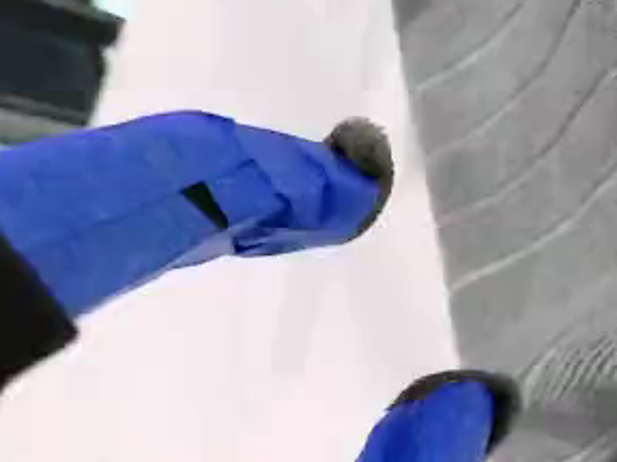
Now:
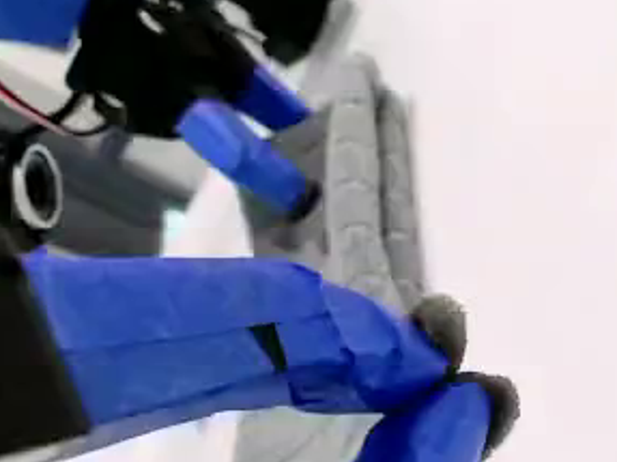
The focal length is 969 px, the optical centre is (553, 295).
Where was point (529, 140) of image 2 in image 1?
out of view
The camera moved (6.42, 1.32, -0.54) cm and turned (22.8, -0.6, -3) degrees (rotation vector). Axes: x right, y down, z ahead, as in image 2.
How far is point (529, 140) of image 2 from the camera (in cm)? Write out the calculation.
Same point in image 1: out of view, so can't triangulate
Depth ≈ 28.5 cm
